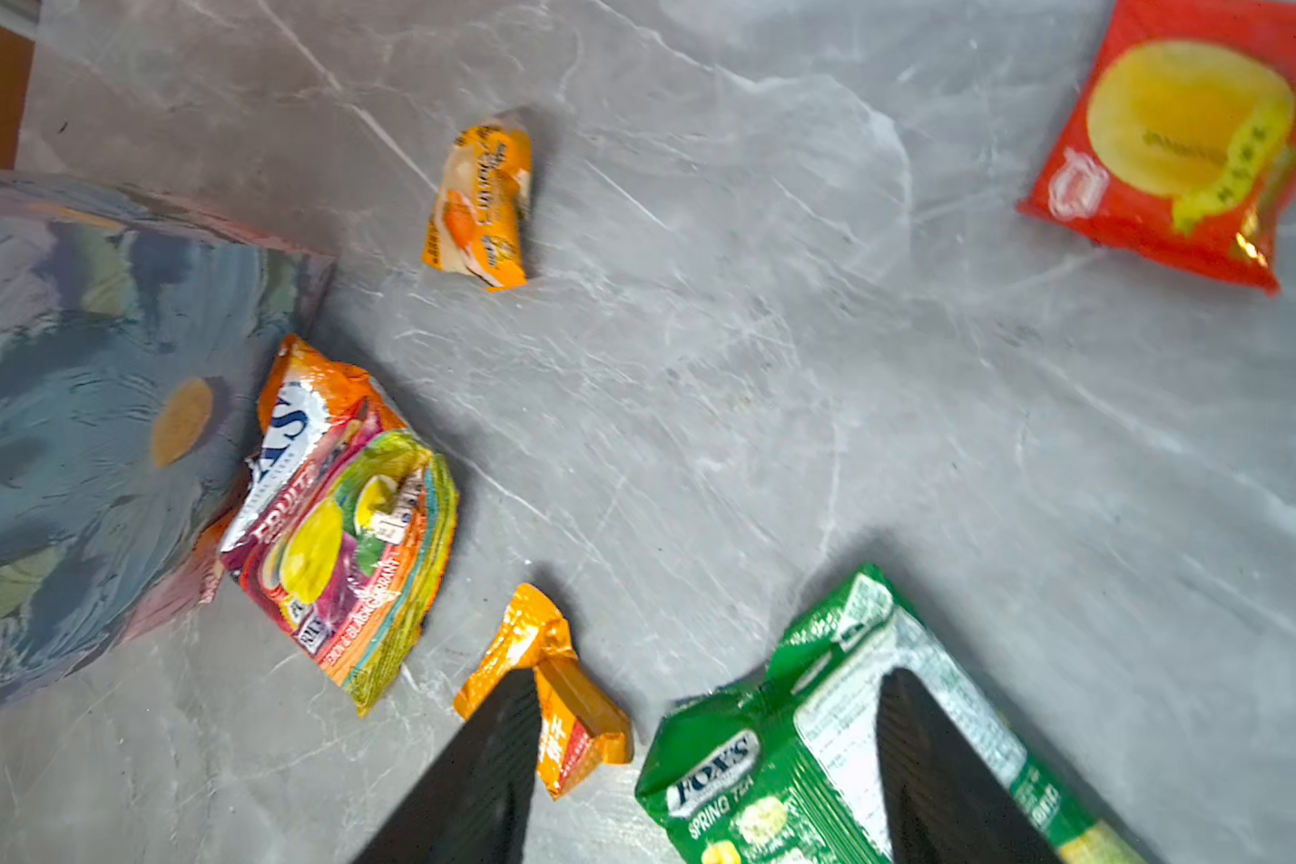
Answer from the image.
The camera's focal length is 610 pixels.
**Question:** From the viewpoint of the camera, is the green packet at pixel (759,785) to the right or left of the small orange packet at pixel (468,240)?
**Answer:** right

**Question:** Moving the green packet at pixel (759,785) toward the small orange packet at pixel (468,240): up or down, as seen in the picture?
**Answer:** up

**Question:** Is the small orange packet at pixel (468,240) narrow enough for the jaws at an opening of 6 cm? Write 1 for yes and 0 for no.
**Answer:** 1

